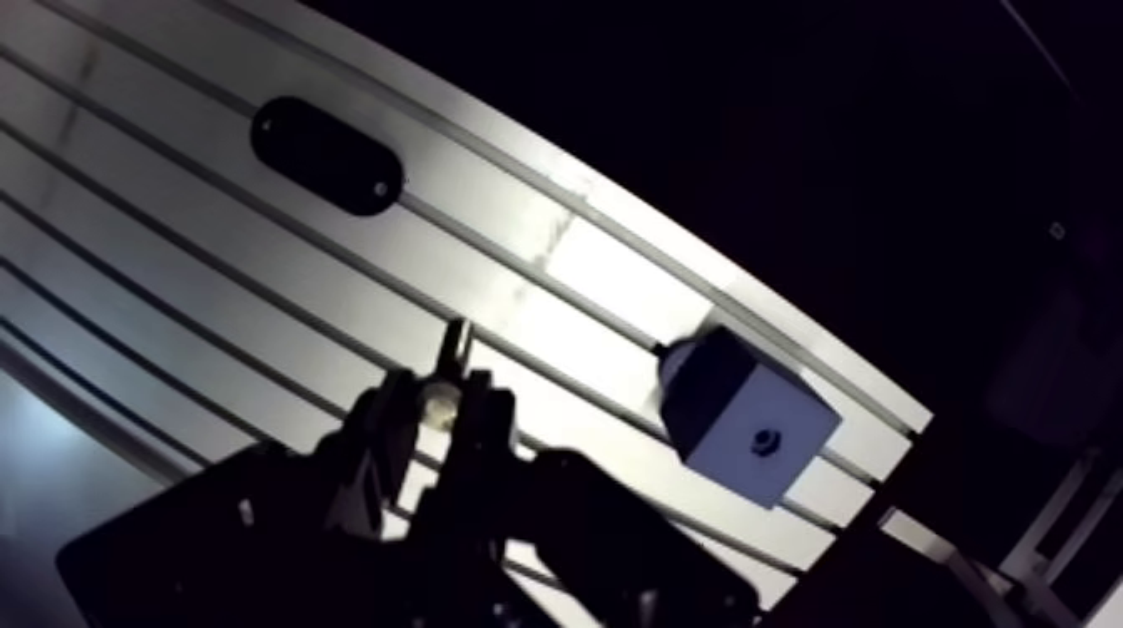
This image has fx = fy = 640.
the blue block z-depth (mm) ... 355
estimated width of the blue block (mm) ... 78
